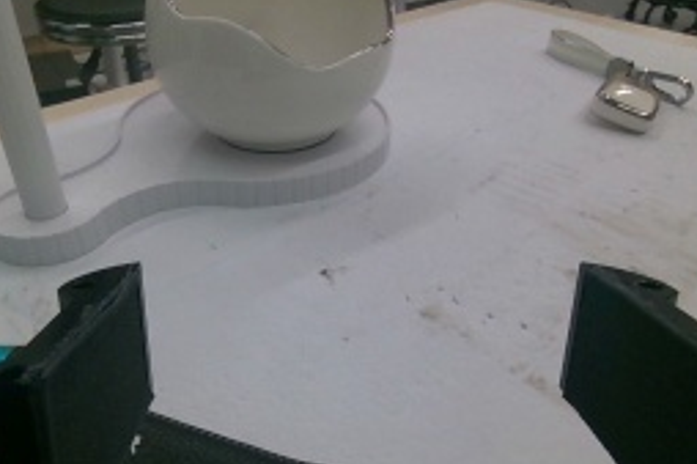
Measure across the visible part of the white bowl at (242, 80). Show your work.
Real span: about 12.2 cm
Edges: (152, 57), (388, 57)
Span in pixels = 388 - 152 = 236 px
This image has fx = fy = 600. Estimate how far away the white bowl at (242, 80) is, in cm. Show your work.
Depth = focal length * real span / span in pixels = 600 * 12.2 / 236 = 31.0 cm
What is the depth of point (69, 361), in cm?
7.5
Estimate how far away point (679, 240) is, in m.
0.298
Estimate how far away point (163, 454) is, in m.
0.193
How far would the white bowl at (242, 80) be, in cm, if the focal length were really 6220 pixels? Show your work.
Depth = focal length * real span / span in pixels = 6220 * 12.2 / 236 = 321.5 cm
